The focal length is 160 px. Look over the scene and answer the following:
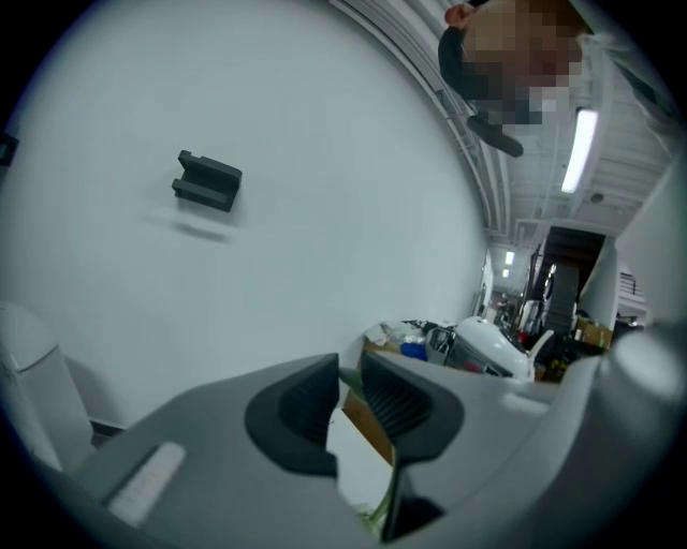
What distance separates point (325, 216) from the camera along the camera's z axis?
0.589 meters

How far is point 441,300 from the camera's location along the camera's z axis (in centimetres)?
146.6

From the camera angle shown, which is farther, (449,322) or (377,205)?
(449,322)

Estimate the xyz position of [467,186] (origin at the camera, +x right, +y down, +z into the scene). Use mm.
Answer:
(1529, -1141, 1622)

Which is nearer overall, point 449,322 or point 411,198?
point 411,198

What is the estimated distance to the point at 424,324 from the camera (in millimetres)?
1029

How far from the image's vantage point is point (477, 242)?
7.215 ft

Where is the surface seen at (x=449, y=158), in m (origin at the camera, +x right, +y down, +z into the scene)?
(0.996, -1.150, 1.218)

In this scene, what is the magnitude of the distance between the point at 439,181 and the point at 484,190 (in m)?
1.548

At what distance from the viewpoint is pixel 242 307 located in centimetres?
46.7

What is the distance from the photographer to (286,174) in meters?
0.471

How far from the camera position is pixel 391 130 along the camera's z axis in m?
0.710

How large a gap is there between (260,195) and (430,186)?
3.750 ft

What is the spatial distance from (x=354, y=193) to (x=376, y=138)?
0.354 metres

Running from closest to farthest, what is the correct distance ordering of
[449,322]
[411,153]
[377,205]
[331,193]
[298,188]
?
[298,188] < [331,193] < [377,205] < [411,153] < [449,322]

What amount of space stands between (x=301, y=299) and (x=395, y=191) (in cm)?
73.1

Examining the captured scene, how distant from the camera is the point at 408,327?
89.6 centimetres

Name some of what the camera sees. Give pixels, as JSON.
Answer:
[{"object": "black bracket", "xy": [206, 181]}]
